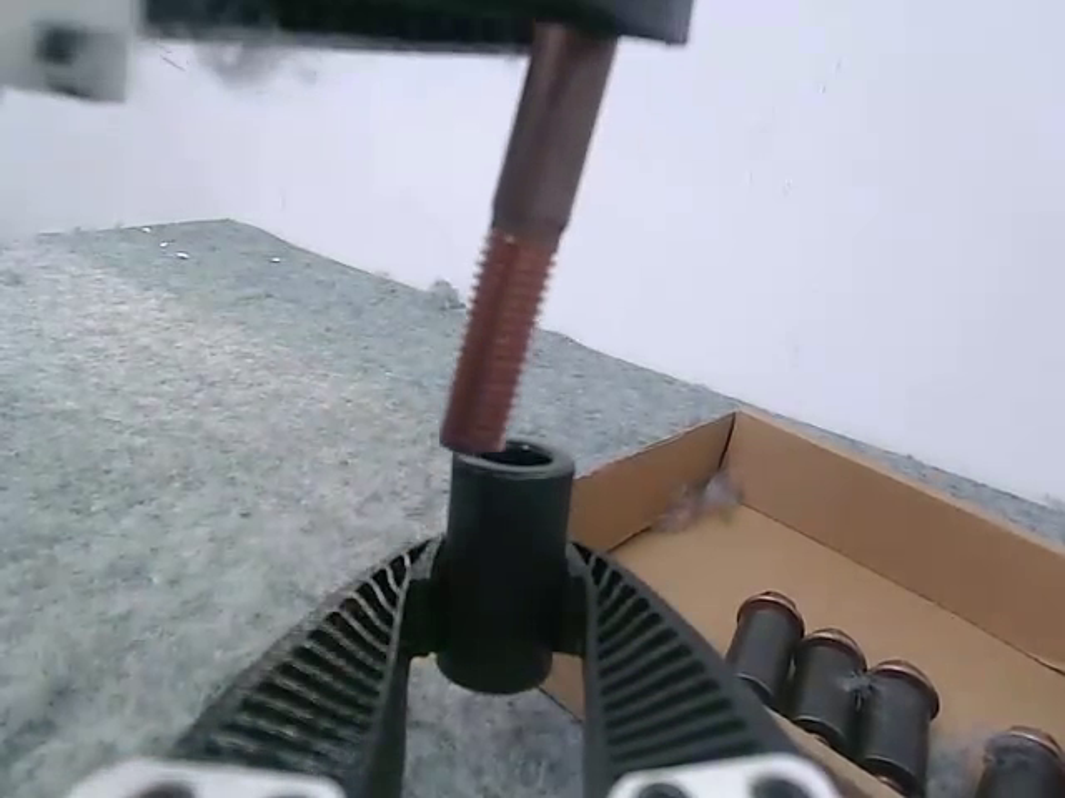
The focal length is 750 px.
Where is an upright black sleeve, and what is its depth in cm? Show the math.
Pixel: (505, 501)
Edges: (437, 562), (567, 571)
Size in pixels = √((567 - 437)² + (571 - 562)²) = 130 px
Real size ≈ 2.0 cm
Distance = focal length · real size / size in pixels = 750 · 2.0 / 130 = 11.5 cm
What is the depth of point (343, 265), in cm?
61.0
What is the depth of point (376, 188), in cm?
57.8
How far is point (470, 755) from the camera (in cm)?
19.7
